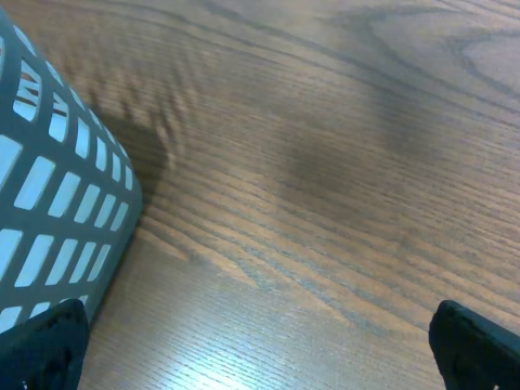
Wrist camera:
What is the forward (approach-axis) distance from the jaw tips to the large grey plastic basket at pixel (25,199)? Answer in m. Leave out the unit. 0.065
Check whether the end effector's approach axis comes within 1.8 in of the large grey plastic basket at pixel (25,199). no
